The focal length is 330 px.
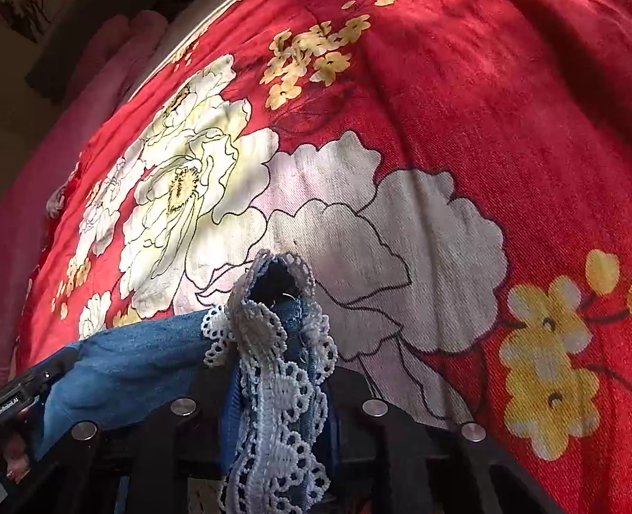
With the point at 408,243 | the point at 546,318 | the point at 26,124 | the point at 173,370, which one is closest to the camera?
the point at 546,318

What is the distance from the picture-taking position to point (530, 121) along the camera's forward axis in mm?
91

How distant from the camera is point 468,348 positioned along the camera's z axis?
0.081m

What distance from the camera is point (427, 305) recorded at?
93 mm

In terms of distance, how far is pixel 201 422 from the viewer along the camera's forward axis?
0.226 feet

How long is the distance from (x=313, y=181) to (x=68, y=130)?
2.829 ft

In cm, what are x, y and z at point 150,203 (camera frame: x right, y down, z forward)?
(-13.3, -4.4, 24.1)

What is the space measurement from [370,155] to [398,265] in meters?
0.047

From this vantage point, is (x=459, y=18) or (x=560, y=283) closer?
(x=560, y=283)

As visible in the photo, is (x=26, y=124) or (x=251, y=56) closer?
(x=251, y=56)

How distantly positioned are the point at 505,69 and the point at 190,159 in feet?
0.696

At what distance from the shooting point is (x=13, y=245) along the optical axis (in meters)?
0.531

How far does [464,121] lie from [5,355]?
37.93 inches

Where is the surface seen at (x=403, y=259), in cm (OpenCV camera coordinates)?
(2.8, 0.1, 10.2)

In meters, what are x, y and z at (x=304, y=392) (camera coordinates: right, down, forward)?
(-0.003, 0.036, 0.084)

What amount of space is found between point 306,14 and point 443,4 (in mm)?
137

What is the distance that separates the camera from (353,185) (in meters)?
0.123

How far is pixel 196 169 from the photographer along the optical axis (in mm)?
212

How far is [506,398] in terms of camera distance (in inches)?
2.76

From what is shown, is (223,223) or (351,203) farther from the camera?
(223,223)

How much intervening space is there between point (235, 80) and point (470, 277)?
0.799 ft

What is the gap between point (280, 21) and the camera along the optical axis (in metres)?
0.251

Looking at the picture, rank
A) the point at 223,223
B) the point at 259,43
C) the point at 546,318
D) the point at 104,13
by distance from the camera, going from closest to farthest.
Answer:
the point at 546,318
the point at 223,223
the point at 259,43
the point at 104,13
